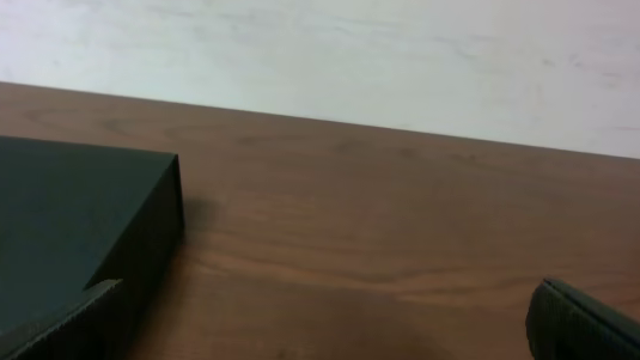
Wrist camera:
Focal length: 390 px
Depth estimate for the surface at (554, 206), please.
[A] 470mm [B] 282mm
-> [A]
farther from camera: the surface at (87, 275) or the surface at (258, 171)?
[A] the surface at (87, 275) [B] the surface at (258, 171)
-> [B]
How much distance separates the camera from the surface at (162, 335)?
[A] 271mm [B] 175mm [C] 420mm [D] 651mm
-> [A]
